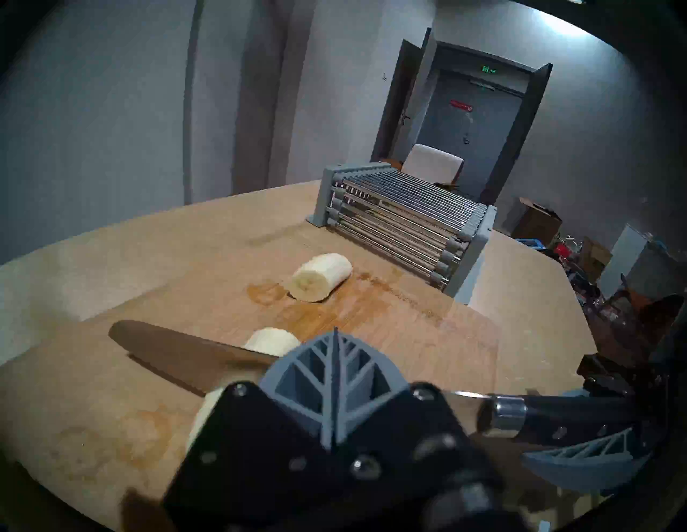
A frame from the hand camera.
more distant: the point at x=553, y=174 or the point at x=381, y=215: The point at x=553, y=174.
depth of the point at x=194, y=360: 0.13 m.
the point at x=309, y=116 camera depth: 1.81 m.
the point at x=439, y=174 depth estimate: 2.64 m.
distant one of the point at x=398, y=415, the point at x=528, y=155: The point at x=528, y=155.
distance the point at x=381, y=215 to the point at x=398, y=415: 0.31 m.
